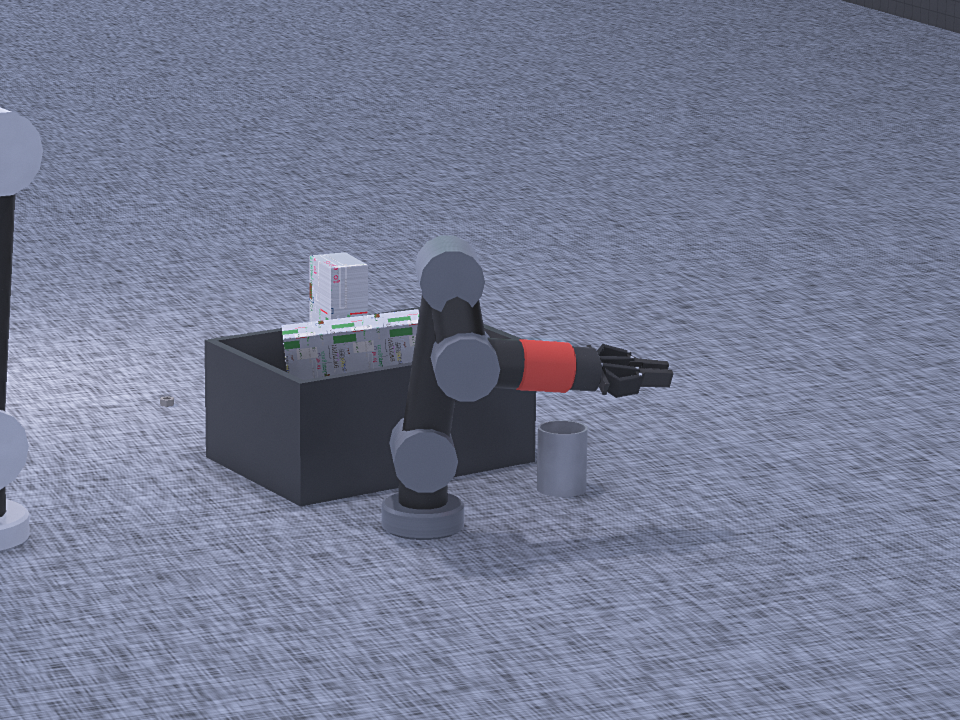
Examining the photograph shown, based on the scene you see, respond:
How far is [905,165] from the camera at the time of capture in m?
6.14

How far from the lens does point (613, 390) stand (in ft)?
12.30

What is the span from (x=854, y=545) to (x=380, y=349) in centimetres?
71.0

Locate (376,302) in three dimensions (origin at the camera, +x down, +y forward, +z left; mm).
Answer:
(-97, 4971, 175)

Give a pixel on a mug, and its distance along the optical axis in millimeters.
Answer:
[562, 458], 3946 millimeters

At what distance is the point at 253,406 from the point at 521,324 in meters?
0.95

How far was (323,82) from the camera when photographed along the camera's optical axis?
23.012ft

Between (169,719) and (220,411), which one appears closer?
(169,719)

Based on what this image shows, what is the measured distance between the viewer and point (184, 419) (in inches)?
168.93

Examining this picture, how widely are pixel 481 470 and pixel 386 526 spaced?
0.30m

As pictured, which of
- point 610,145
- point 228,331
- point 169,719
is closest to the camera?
point 169,719

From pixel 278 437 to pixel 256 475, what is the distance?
9.2 centimetres

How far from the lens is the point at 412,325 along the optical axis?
4011 millimetres

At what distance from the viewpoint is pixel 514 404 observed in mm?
4069

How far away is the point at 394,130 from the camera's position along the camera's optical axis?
21.146 feet

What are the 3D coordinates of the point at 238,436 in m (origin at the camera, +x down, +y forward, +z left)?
(0.105, 4.025, 0.331)

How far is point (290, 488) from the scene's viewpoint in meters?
3.92

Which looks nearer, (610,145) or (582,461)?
(582,461)
